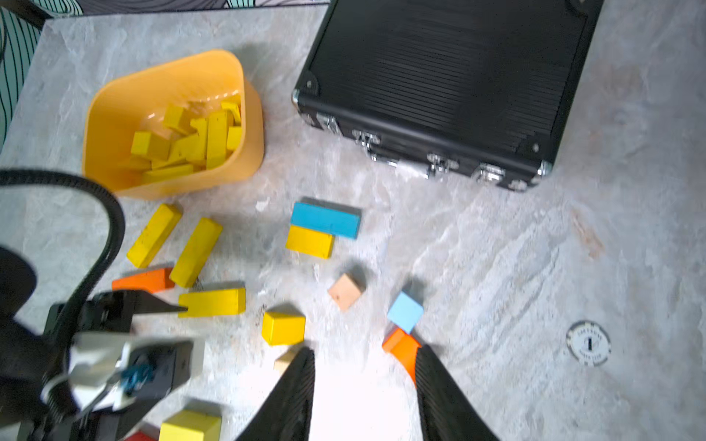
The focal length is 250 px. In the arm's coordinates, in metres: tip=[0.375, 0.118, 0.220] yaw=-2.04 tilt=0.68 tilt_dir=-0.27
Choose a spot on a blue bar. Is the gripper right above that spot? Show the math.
Blue bar: at (322, 219)
Spot straight below the gripper: (385, 299)
Error right in the image ≈ -0.080 m
Error up in the image ≈ 0.093 m
Image right, in the arm's axes = (cos(yaw), sin(yaw)) = (cos(-2.04), sin(-2.04)) = (-0.452, -0.892)
Image up, in the arm's axes = (-sin(yaw), cos(yaw)) = (0.892, -0.452)
Move = error right * image right + error up * image up = -0.080 * (-0.452, -0.892) + 0.093 * (0.892, -0.452) = (0.119, 0.029) m
Goal = tip + move = (0.375, 0.118) + (0.119, 0.029) = (0.494, 0.147) m
Distance to move = sqrt(0.119^2 + 0.029^2) = 0.122 m
Lined up (within 0.02 m)? 0.122 >= 0.02, so no
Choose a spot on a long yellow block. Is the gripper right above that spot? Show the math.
Long yellow block: at (204, 236)
Spot straight below the gripper: (385, 299)
Error right in the image ≈ -0.248 m
Error up in the image ≈ 0.074 m
Image right, in the arm's axes = (cos(yaw), sin(yaw)) = (cos(-2.04), sin(-2.04)) = (-0.452, -0.892)
Image up, in the arm's axes = (-sin(yaw), cos(yaw)) = (0.892, -0.452)
Move = error right * image right + error up * image up = -0.248 * (-0.452, -0.892) + 0.074 * (0.892, -0.452) = (0.178, 0.188) m
Goal = tip + move = (0.375, 0.118) + (0.178, 0.188) = (0.553, 0.306) m
Distance to move = sqrt(0.178^2 + 0.188^2) = 0.259 m
Lined up (within 0.02 m)? 0.259 >= 0.02, so no
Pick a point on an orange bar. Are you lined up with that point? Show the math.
Orange bar: at (153, 280)
Spot straight below the gripper: (385, 299)
Error right in the image ≈ -0.323 m
Error up in the image ≈ 0.017 m
Image right, in the arm's axes = (cos(yaw), sin(yaw)) = (cos(-2.04), sin(-2.04)) = (-0.452, -0.892)
Image up, in the arm's axes = (-sin(yaw), cos(yaw)) = (0.892, -0.452)
Move = error right * image right + error up * image up = -0.323 * (-0.452, -0.892) + 0.017 * (0.892, -0.452) = (0.161, 0.280) m
Goal = tip + move = (0.375, 0.118) + (0.161, 0.280) = (0.536, 0.398) m
Distance to move = sqrt(0.161^2 + 0.280^2) = 0.323 m
Lined up (within 0.02 m)? 0.323 >= 0.02, so no
